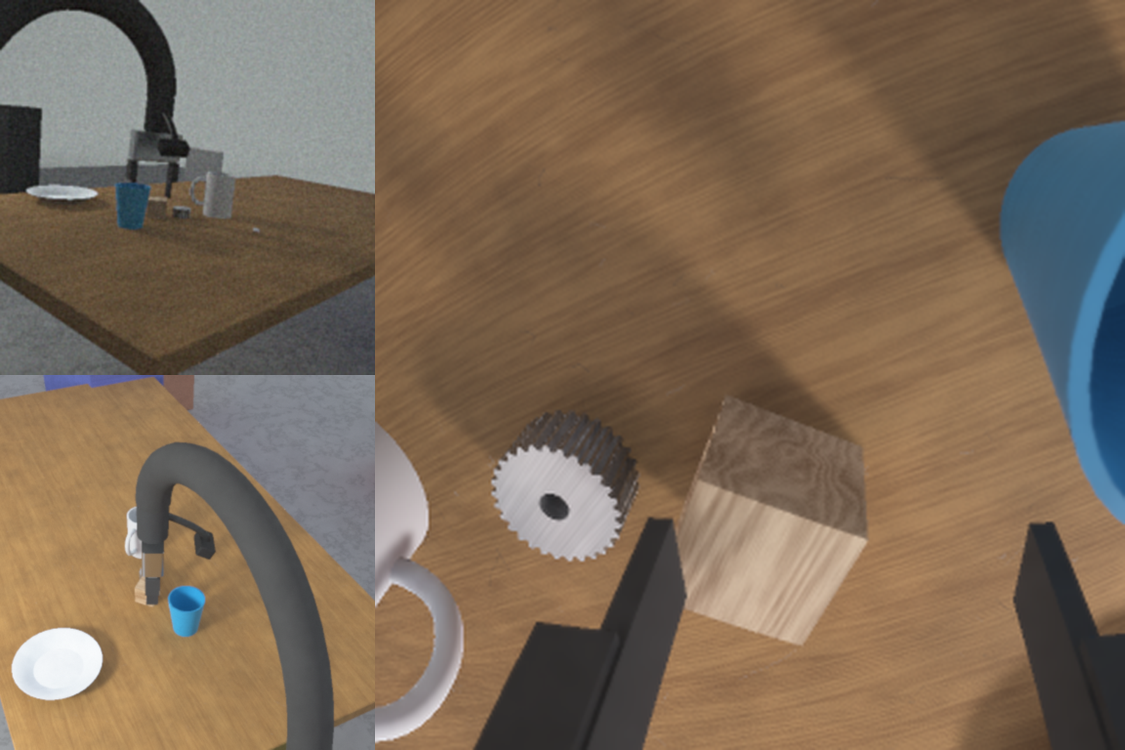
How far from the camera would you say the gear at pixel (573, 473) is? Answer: about 0.169 m
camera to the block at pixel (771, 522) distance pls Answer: about 0.142 m
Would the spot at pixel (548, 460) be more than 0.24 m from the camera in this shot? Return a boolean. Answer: false
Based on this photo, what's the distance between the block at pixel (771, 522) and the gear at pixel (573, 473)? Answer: about 0.060 m
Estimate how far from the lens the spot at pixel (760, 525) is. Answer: about 0.143 m
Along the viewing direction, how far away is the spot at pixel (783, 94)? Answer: about 0.141 m
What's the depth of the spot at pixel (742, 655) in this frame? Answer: about 0.223 m
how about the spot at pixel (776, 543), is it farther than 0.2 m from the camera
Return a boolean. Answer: false
